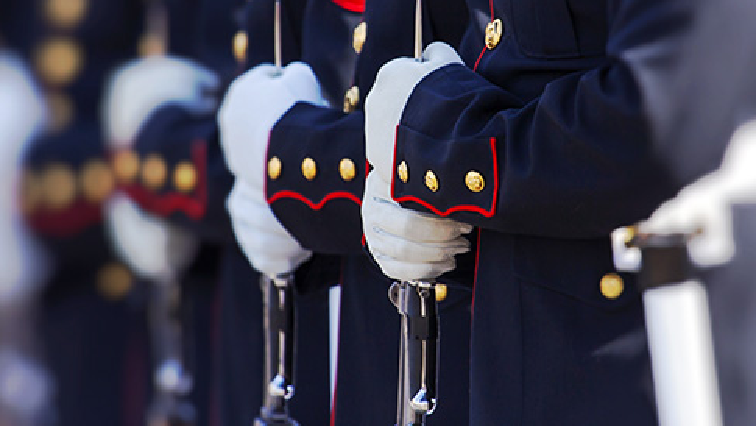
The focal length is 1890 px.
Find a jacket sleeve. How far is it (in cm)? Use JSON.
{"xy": [318, 177], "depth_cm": 180.9}
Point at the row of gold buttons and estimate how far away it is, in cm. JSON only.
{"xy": [312, 169], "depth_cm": 181.3}
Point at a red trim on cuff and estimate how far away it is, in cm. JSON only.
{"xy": [460, 206], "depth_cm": 156.9}
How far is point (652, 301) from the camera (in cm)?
149.0
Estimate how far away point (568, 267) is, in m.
1.55
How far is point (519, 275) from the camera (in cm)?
158.6
